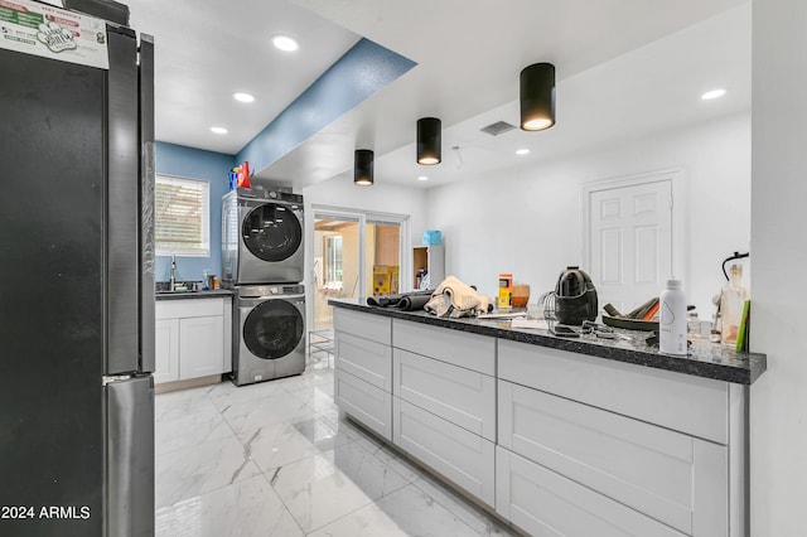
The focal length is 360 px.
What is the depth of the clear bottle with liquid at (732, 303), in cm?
133.5
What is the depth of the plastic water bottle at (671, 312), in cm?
114.5
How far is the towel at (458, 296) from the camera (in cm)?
206.1
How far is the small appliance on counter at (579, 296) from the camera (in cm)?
176.3
